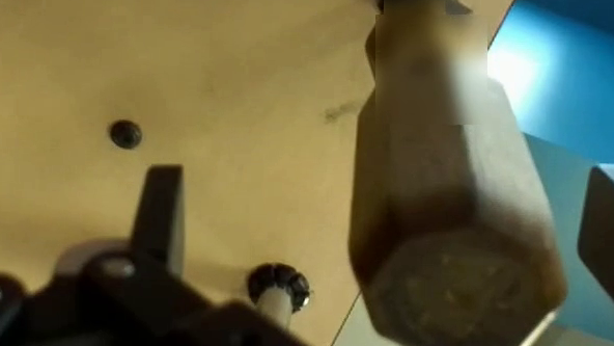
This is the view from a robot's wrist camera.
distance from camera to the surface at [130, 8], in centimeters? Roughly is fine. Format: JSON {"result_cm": 30}
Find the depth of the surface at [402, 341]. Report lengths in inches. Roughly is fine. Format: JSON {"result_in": 5}
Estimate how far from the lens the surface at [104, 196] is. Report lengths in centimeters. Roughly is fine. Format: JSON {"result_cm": 35}
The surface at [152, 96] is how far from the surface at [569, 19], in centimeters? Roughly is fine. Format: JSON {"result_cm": 364}
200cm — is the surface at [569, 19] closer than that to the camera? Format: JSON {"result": false}
